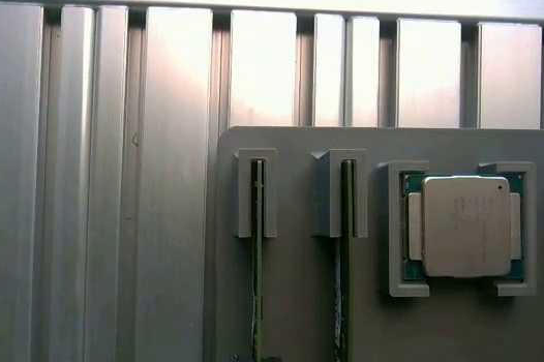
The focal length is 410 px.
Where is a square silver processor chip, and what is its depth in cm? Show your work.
Location: (464, 208)
Opposite edges: (466, 176), (466, 277)
Apparent span = 277 − 176 = 101 px
Real span ≈ 4.3 cm
Distance from the camera = focal length × real span / apparent span = 410 × 4.3 / 101 = 17.5 cm
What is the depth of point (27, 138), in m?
0.19
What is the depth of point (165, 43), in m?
0.19
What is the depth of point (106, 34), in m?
0.19
